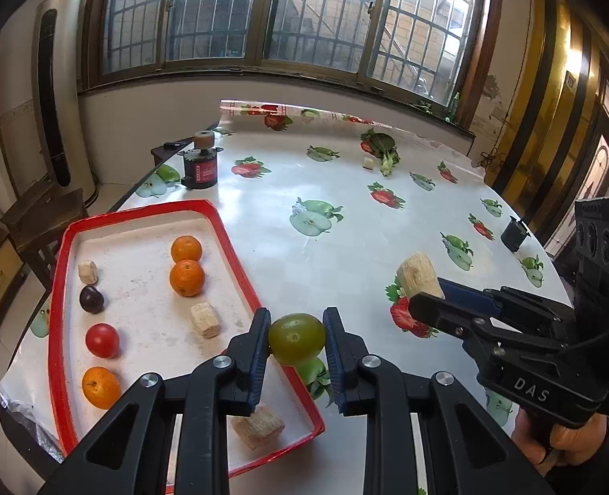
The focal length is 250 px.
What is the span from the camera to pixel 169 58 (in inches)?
43.17

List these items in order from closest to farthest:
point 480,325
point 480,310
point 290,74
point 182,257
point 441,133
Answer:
point 480,325
point 480,310
point 182,257
point 290,74
point 441,133

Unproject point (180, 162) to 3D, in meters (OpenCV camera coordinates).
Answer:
(-0.229, -0.160, 0.397)

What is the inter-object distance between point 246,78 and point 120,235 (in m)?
1.27

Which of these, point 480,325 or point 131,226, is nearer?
point 480,325

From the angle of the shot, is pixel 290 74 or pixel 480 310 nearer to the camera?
pixel 480 310

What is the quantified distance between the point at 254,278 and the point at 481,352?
9.06 inches

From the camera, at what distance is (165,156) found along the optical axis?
1024 millimetres

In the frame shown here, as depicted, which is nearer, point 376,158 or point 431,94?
point 376,158

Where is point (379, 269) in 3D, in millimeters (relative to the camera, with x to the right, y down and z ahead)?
(98, 29, 313)

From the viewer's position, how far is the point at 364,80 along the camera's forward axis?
1.16 metres

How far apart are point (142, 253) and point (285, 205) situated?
0.22 m

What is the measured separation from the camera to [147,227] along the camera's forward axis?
10.90 inches

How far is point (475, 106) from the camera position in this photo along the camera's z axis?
103.5cm

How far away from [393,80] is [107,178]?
2.31 metres

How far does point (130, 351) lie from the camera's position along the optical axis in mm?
164

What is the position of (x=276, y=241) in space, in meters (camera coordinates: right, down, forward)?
(-0.037, -0.007, 0.316)

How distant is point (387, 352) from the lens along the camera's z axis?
8.99 inches

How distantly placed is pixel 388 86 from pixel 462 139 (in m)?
0.57

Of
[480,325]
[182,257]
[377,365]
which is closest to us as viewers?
[377,365]

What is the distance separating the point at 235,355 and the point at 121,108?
192.2 cm

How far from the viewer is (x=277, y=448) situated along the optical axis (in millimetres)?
144

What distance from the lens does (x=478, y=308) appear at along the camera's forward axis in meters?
0.14
